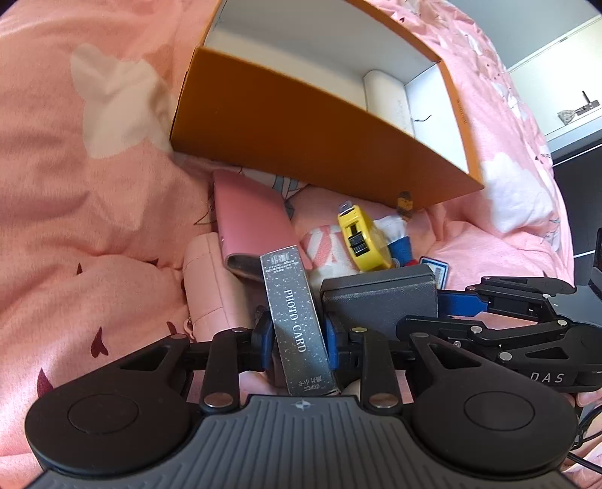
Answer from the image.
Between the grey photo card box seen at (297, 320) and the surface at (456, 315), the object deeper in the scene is the surface at (456, 315).
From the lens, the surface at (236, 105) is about 6.3 in away.
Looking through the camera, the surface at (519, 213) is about 12.0 in away.
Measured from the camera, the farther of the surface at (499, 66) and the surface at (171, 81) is the surface at (499, 66).
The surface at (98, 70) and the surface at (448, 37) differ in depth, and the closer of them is the surface at (98, 70).
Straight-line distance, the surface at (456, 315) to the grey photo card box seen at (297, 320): 4.9 in.
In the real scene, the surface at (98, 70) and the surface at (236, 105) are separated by 4.8 in, point to point.
